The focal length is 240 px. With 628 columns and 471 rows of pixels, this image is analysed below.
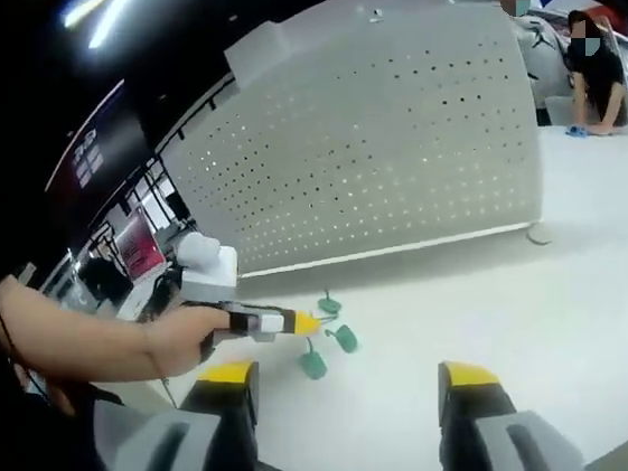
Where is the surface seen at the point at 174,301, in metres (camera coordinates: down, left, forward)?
(0.073, 0.169, 0.238)

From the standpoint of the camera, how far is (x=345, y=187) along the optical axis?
1.231 feet

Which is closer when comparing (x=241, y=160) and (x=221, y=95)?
(x=241, y=160)

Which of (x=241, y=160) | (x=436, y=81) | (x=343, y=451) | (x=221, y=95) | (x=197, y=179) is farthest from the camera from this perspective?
(x=221, y=95)

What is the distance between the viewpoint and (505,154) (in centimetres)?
24.7

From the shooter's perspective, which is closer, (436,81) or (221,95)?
(436,81)

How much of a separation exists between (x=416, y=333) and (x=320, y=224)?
0.255 m

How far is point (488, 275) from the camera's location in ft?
0.854

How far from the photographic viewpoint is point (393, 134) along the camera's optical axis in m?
0.302

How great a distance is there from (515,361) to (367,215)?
1.023 ft

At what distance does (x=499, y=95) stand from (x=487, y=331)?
31.4 cm

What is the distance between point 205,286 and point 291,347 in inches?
6.78

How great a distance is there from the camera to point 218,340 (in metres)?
0.248

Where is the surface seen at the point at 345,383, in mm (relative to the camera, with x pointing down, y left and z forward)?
(176, -33, 241)

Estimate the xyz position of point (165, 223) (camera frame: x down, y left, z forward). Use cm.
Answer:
(-36.0, 360.1, 488.0)

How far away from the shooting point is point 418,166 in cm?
31.4

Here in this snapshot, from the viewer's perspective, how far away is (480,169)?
277 millimetres

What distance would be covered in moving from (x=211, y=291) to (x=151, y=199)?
606.1 cm

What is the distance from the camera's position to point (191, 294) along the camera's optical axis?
23.1 centimetres

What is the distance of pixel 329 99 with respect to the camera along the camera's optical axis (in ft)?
0.991

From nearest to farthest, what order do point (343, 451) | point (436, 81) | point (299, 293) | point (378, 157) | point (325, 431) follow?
point (343, 451)
point (325, 431)
point (436, 81)
point (378, 157)
point (299, 293)

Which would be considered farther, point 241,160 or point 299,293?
point 299,293

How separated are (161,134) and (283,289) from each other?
201.59 inches
